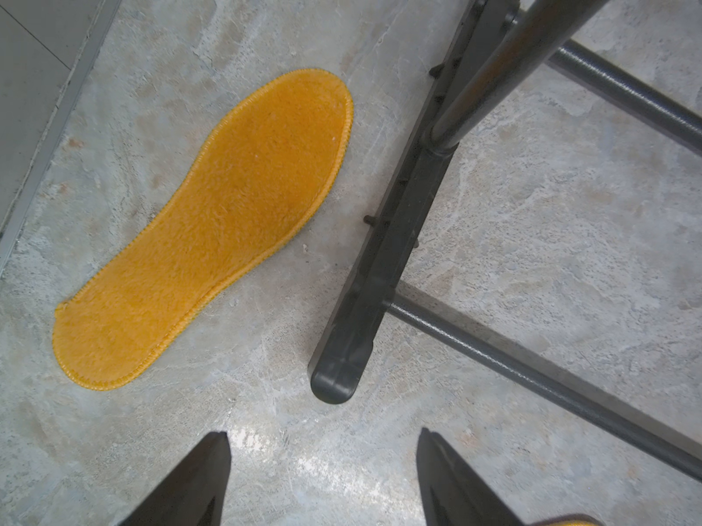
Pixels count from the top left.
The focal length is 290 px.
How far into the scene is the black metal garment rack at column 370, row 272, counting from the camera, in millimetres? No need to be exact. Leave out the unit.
173
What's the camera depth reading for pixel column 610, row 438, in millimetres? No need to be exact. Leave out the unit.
211
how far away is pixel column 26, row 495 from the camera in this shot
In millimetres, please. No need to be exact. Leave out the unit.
155
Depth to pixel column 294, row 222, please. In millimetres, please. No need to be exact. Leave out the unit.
183
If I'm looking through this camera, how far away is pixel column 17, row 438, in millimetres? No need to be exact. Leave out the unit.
156
